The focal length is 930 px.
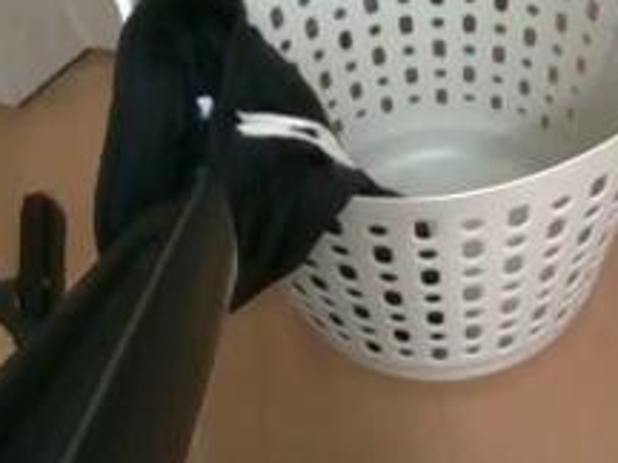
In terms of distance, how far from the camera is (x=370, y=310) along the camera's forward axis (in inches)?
31.04

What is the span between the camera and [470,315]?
2.550 feet

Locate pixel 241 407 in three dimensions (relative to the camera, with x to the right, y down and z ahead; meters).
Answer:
(-0.059, 0.170, 0.927)

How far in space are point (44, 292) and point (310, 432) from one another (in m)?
0.312

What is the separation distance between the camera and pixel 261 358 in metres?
0.958

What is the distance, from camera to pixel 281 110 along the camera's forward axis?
68.3cm

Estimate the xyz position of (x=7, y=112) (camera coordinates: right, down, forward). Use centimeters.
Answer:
(-35.2, -14.2, 123.0)

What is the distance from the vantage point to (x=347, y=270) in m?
0.750

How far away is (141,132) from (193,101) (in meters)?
0.040

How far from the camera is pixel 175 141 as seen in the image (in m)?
0.663

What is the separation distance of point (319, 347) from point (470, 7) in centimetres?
37.6

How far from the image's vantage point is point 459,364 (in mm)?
856

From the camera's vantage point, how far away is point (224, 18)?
2.231ft

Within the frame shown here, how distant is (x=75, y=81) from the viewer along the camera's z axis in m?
1.250

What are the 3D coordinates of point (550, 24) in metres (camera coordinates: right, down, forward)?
(0.241, -0.207, 0.906)
